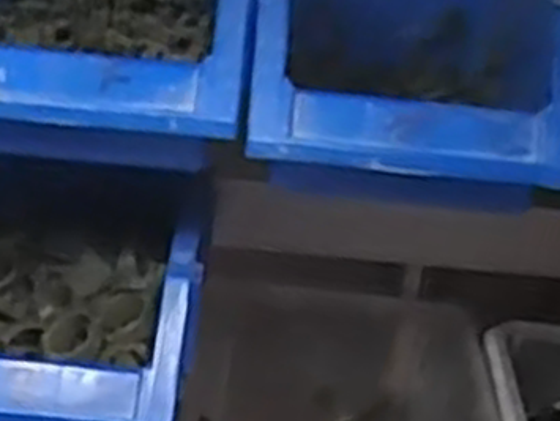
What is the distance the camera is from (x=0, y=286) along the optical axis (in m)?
0.55

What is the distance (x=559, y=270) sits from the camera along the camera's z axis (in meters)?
0.63

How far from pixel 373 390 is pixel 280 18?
0.991 ft

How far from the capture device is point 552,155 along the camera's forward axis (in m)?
0.42

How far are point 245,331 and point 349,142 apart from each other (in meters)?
0.25

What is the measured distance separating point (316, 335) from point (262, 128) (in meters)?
0.26

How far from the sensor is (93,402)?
0.47m

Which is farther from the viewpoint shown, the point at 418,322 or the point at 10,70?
the point at 418,322

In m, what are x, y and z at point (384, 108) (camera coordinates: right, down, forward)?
(0.038, -0.038, 0.424)

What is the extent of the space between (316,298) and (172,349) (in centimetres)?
18.3

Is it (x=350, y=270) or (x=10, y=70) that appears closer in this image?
(x=10, y=70)

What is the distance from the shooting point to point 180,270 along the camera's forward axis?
0.48 meters

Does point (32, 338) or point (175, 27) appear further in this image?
point (32, 338)

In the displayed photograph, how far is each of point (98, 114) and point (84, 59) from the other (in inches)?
0.97

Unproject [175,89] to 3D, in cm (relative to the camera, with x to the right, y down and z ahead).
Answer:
(-3.7, -4.4, 41.3)

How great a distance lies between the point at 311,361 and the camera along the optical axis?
0.66 metres

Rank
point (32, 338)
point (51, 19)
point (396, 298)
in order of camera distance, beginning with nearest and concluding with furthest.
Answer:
point (51, 19)
point (32, 338)
point (396, 298)

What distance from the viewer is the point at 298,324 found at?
2.128ft

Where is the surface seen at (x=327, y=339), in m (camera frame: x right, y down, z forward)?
(0.027, 0.073, 0.653)

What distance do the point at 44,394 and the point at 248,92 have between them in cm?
15.3

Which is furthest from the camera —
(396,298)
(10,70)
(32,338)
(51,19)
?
(396,298)

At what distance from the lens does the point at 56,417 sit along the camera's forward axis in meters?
0.46

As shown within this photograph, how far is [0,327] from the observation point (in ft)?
1.72
